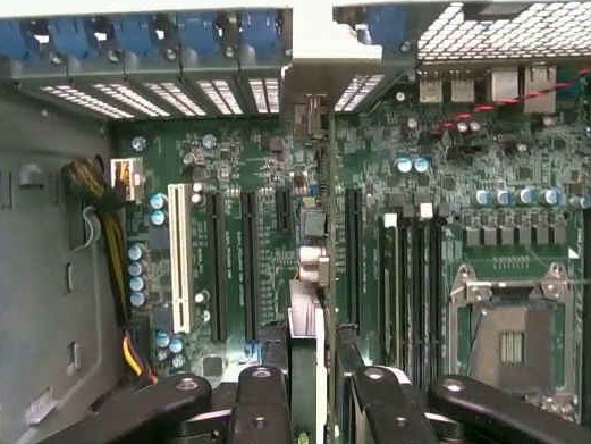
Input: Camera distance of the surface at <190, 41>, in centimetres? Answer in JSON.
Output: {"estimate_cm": 14.2}
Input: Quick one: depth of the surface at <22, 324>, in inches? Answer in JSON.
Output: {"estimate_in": 6.7}
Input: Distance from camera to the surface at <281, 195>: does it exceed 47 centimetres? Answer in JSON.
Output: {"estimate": false}
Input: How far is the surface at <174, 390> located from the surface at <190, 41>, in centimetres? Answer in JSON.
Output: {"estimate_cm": 10.5}
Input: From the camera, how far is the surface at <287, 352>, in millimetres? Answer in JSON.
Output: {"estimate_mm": 130}
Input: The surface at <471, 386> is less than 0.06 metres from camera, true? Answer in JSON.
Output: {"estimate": false}
